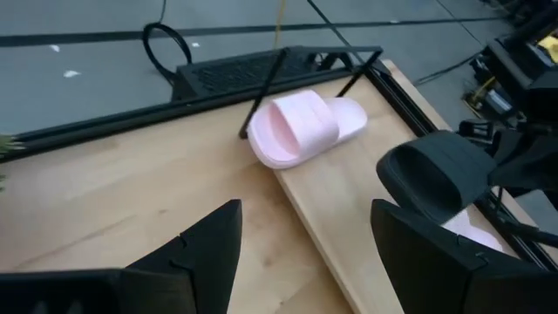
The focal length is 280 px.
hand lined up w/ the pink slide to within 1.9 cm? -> no
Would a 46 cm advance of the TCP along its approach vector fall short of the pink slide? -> no
